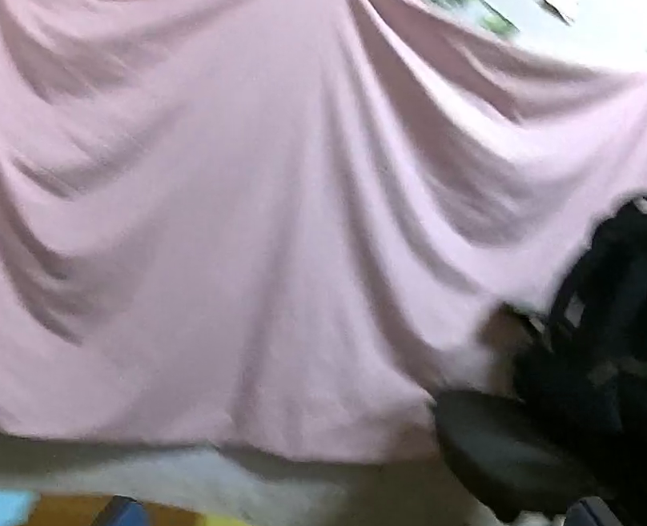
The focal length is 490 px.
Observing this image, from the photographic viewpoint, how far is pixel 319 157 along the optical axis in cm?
103.3

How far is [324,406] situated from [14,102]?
970 mm

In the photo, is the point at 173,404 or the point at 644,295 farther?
the point at 173,404

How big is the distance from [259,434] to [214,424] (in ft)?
0.341

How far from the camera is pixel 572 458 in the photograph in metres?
0.662

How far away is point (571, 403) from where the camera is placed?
0.703m

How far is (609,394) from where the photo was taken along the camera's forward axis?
626 mm

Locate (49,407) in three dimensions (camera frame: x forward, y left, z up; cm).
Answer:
(91.5, 60.2, -28.3)

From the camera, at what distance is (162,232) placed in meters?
0.970

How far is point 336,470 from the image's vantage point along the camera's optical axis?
1.087 meters

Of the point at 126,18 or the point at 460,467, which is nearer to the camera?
the point at 460,467

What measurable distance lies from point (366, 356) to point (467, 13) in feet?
2.857

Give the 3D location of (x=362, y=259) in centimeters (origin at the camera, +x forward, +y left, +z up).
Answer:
(105.3, -8.3, 0.7)

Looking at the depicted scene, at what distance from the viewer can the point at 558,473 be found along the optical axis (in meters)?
0.604

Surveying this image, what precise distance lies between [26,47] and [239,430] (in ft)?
3.278

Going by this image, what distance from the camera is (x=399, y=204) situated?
1055 mm

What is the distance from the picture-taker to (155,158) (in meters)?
0.959

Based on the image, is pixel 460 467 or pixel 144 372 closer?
pixel 460 467

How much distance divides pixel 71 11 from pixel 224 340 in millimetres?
833

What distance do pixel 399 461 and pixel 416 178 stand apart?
651 mm

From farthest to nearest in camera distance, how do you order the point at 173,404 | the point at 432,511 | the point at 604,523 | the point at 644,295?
the point at 432,511
the point at 173,404
the point at 644,295
the point at 604,523

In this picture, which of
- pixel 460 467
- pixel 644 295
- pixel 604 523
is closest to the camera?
pixel 604 523

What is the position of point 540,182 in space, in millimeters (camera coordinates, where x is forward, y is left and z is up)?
(1076, -503, 206)
